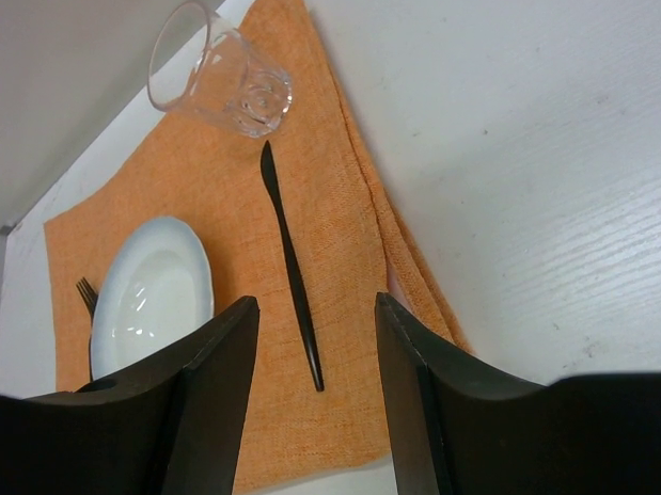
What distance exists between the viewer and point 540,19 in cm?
24.7

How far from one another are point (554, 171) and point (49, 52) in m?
0.576

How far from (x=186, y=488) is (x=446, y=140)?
24.2cm

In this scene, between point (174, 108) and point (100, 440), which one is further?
point (174, 108)

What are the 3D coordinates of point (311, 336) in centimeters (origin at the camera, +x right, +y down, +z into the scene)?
(-1.3, 5.8, 27.4)

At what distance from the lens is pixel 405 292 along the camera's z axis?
23.2 centimetres

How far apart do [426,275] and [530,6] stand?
0.174 m

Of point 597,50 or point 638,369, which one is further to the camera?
point 597,50

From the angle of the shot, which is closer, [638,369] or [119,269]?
[638,369]

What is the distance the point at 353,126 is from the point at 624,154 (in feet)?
0.508

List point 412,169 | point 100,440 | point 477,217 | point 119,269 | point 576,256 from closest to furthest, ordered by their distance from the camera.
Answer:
point 100,440 → point 576,256 → point 477,217 → point 412,169 → point 119,269

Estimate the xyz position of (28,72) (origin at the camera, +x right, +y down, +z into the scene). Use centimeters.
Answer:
(-37.9, -22.0, 52.5)

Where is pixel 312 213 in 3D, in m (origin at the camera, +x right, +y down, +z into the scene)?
(-0.013, -0.024, 0.301)

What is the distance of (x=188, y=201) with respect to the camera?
0.412 m

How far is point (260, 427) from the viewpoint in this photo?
282 millimetres

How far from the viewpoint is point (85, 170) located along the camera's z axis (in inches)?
24.00

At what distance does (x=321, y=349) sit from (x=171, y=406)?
0.661 ft

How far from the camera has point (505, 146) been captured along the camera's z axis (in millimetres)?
243

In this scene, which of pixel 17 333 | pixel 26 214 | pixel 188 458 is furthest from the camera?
pixel 26 214

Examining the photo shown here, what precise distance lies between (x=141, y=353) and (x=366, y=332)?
24.8 cm

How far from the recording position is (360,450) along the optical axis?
0.230 metres

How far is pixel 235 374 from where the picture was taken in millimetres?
113

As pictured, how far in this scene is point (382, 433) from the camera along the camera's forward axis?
0.224 metres
